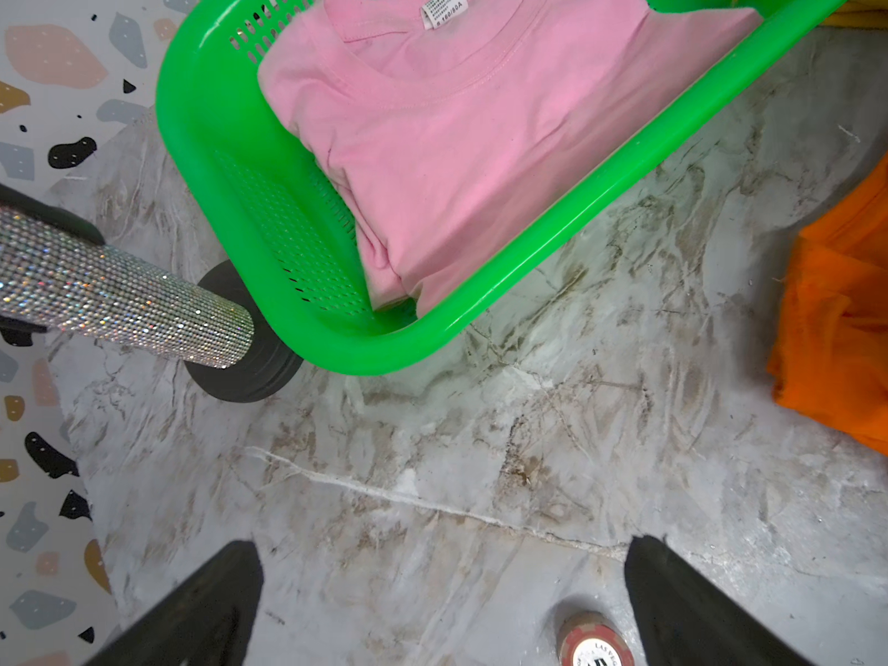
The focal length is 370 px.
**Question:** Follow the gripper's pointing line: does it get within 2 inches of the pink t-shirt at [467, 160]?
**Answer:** no

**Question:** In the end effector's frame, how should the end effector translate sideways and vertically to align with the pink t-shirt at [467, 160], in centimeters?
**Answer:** 1.4 centimeters right, 7.7 centimeters up

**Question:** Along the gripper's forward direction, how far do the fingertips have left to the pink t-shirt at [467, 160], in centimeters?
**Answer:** 22.6 centimeters

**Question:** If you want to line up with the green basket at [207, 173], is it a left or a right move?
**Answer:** left

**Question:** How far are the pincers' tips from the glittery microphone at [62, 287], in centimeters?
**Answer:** 16.2 centimeters

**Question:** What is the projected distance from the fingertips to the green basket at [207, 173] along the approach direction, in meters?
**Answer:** 0.178 meters

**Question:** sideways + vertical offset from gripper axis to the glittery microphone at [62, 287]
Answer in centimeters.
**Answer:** 14.0 centimeters left, 4.4 centimeters up

